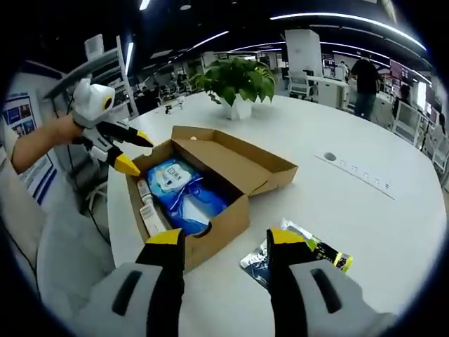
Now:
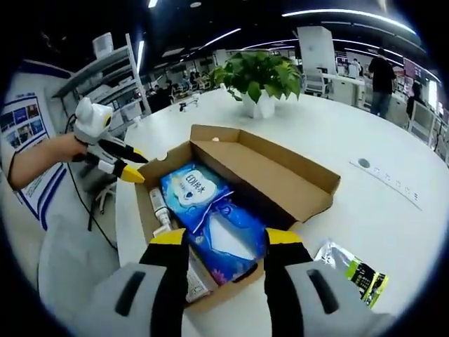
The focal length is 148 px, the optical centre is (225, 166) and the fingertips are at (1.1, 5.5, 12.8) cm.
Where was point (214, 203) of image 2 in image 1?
[187, 187]
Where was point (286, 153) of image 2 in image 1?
[251, 148]
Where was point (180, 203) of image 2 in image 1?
[162, 189]
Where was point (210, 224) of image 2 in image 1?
[183, 202]
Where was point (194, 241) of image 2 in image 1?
[170, 215]
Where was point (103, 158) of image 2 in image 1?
[97, 144]
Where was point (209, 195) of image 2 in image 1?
[184, 181]
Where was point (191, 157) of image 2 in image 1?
[172, 153]
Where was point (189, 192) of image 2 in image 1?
[169, 180]
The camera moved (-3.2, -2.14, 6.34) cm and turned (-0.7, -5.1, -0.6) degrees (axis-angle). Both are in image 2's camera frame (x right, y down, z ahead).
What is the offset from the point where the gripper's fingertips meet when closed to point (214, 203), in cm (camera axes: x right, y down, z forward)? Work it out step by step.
Same point in image 1: (187, 187)
Lens distortion: small
With the camera's turn undone = (187, 187) rotated by (0.7, 5.1, 0.6) degrees = (201, 184)
Disparity in y = 184 - 203 = -19 px
Pixels from centre = 184 - 166 = 18 px
Depth = (focal length · move down - pixels from centre · move ahead) / disparity = (148 · (-2.14) - 18 · 6.34) / (-19) = (-316.72 - 114.12) / (-19) = -430.84 / (-19) = 22.7 cm
Right of the camera ≈ -1.7 cm
Down from the camera ≈ 5.9 cm
From the fingertips = (right, down, depth) - fingertips = (-1.7, 5.9, 22.7) - (1.1, 5.5, 12.8) = (-2.8, 0.4, 9.9) cm
Between the fingers? no
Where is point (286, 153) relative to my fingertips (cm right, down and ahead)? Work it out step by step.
Same point in image 1: (251, 148)
Lens distortion: too large to triangulate
Depth ≈ 30.3 cm
Right of the camera ≈ 13.4 cm
Down from the camera ≈ -2.8 cm
From the fingertips = (right, down, depth) - fingertips = (13.4, -2.8, 30.3) - (1.1, 5.5, 12.8) = (12.3, -8.3, 17.5) cm
Between the fingers? no
